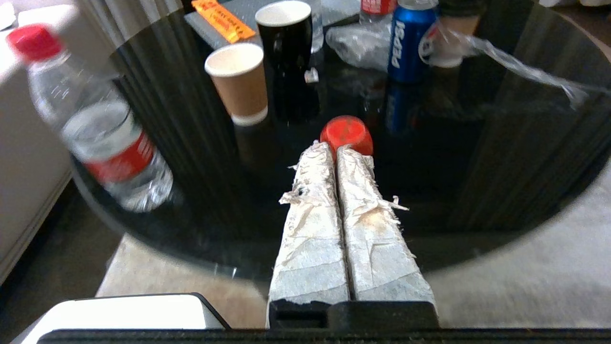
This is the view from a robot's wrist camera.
Starting at the cup in the picture, which direction, left or right, leads horizontally to the bottle located at column 81, row 105?
Answer:
left
In a left-right mirrored copy of the photo, which side of the bottle located at column 81, row 105 is the cup on, left or right?
Answer:
left
Is `depth(the bottle located at column 81, row 105) - depth(the cup)` negative or positive?
Answer:
negative
Which fits the blank to make this false, closer to or farther from: 'the bottle located at column 81, row 105 is ___ the camera than the cup'?
Answer:
farther from
